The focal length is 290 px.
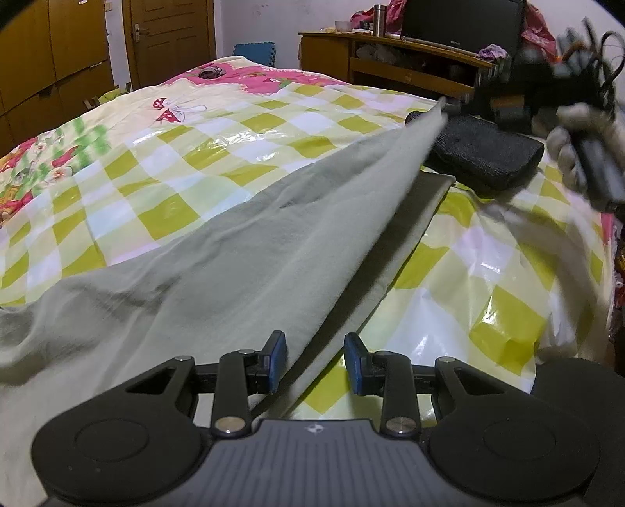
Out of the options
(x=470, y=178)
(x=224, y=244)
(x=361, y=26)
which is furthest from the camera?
(x=361, y=26)

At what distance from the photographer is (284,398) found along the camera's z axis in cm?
16.0

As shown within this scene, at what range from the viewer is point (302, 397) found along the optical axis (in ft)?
0.54

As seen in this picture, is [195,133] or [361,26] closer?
[195,133]

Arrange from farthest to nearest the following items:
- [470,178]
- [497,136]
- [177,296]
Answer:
[497,136]
[470,178]
[177,296]

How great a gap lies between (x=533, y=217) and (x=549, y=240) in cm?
5.0

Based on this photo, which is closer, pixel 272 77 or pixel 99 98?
pixel 272 77

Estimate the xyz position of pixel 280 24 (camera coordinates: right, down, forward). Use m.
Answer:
(-0.269, -1.976, 1.706)

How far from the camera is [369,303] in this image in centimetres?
21.0

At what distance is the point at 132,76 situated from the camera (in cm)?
177.4

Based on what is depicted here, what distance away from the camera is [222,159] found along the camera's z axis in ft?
1.25

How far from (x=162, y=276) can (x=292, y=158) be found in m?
0.23

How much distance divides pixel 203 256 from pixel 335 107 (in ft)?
1.48

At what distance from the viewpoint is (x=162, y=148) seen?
1.329 feet

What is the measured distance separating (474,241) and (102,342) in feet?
1.10

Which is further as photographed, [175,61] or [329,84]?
[175,61]

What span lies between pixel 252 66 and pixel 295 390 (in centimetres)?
120.8

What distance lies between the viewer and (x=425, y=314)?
19.9cm

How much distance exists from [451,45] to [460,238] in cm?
146.1

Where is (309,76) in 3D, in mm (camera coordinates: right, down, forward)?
(-15, -636, 801)

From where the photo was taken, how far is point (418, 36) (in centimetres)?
110.3

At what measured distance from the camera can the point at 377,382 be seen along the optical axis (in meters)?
0.10

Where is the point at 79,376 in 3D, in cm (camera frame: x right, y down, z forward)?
(-16.6, 7.6, 14.4)
